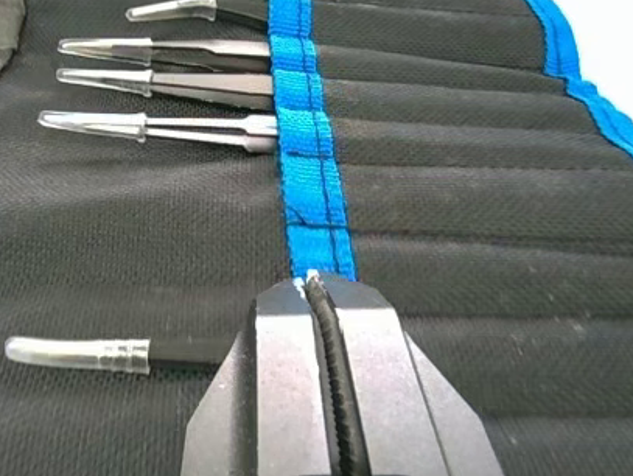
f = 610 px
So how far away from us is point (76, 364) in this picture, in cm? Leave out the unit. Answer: 10.5
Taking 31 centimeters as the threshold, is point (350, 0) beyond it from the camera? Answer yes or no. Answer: No
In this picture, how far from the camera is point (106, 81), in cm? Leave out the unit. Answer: 16.0
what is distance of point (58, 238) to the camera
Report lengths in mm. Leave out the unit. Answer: 121
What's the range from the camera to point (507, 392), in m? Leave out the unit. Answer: 0.114
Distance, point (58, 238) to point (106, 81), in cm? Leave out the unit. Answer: 5.7
